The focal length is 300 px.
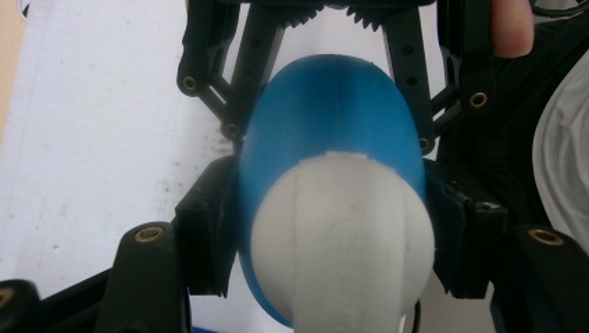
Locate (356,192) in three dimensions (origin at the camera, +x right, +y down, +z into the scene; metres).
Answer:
(0.013, 0.005, 0.061)

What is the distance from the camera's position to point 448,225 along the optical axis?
3.10 inches

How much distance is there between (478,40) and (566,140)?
423 mm

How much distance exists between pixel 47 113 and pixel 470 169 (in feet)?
1.835

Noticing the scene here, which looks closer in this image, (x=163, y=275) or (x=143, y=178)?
(x=163, y=275)

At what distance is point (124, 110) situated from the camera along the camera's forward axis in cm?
35.0

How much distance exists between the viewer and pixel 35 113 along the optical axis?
35.3 cm

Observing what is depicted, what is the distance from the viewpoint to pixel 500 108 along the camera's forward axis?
1.386 feet

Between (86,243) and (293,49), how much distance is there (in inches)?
12.94

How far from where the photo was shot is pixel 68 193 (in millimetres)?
349

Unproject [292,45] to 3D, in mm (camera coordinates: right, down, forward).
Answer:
(-1, -139, 345)

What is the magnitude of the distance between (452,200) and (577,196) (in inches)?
17.32

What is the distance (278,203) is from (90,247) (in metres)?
0.372

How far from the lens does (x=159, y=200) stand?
34.5cm

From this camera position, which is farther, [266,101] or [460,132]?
[460,132]

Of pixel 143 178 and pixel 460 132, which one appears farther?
pixel 460 132

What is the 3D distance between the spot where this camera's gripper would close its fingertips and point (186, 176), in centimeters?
26.7

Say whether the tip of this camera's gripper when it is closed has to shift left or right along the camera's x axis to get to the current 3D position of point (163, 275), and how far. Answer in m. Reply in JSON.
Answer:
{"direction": "left", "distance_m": 0.036}

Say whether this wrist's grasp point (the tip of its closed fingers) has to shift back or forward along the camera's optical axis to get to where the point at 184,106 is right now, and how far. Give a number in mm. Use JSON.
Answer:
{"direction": "forward", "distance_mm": 235}

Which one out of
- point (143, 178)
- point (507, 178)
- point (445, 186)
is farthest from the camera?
point (507, 178)

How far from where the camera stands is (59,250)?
0.347m

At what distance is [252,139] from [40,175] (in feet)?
1.273

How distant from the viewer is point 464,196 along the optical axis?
0.075 metres

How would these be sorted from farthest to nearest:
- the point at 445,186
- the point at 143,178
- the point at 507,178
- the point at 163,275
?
the point at 507,178 → the point at 143,178 → the point at 445,186 → the point at 163,275

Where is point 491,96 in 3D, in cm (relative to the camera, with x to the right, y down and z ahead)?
(5.0, -1.8, 7.6)

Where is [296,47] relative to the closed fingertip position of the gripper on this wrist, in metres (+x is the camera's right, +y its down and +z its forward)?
(-0.007, -0.142, 0.232)

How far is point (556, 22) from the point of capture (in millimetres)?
420
